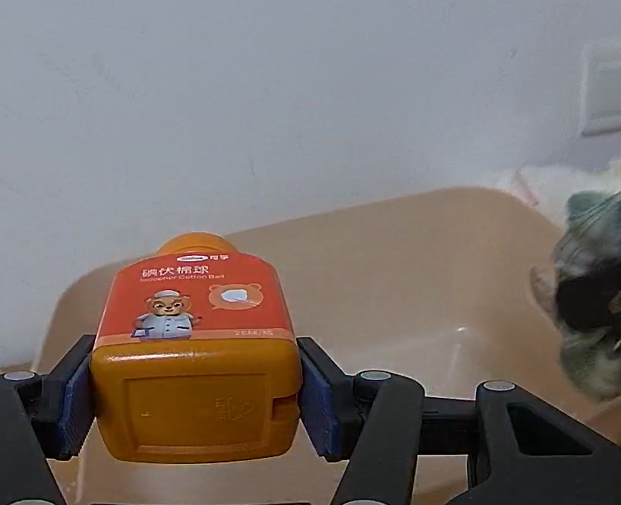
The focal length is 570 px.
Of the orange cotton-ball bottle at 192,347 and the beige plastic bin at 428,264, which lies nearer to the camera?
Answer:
orange cotton-ball bottle
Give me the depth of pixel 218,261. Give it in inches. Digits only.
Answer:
6.0
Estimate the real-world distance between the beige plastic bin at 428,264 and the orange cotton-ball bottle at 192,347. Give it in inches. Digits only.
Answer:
11.4
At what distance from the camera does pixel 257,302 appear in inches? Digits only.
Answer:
5.3
